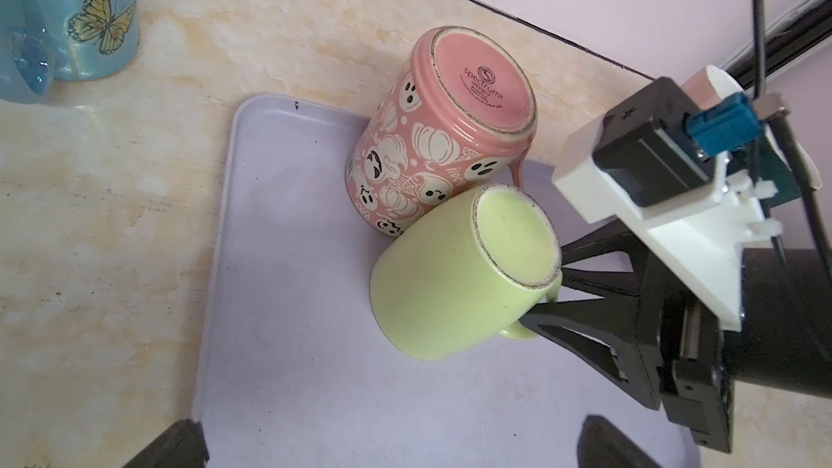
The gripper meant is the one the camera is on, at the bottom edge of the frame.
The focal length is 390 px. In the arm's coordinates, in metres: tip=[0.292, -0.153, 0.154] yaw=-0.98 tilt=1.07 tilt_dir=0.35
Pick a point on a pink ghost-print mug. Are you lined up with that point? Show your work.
Pink ghost-print mug: at (452, 127)
Spot straight below the gripper: (278, 459)
Offset right in the picture ≈ 0.049 m
Offset up in the picture ≈ 0.138 m
Picture right, in the arm's axes = (cos(yaw), sin(yaw)) = (cos(-0.98), sin(-0.98)) = (0.557, -0.830)
Picture up, in the arm's axes = (-sin(yaw), cos(yaw)) = (0.830, 0.557)
Move = offset right · picture right + offset up · picture up = 0.049 · (0.557, -0.830) + 0.138 · (0.830, 0.557) = (0.142, 0.036) m
Target = tip + move = (0.292, -0.153) + (0.142, 0.036) = (0.434, -0.117) m
Length of the move = √(0.142² + 0.036²) = 0.146 m
Lined up (within 0.02 m)? 0.146 ≥ 0.02, so no
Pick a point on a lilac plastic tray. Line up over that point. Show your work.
Lilac plastic tray: at (378, 456)
Spot straight below the gripper: (278, 459)
Offset right in the picture ≈ 0.056 m
Offset up in the picture ≈ 0.002 m
Picture right, in the arm's axes = (cos(yaw), sin(yaw)) = (cos(-0.98), sin(-0.98)) = (0.557, -0.830)
Picture up, in the arm's axes = (-sin(yaw), cos(yaw)) = (0.830, 0.557)
Move = offset right · picture right + offset up · picture up = 0.056 · (0.557, -0.830) + 0.002 · (0.830, 0.557) = (0.033, -0.045) m
Target = tip + move = (0.292, -0.153) + (0.033, -0.045) = (0.325, -0.198) m
Length of the move = √(0.033² + (-0.045)²) = 0.056 m
Lined up before moving (within 0.02 m)? 0.056 ≥ 0.02, so no
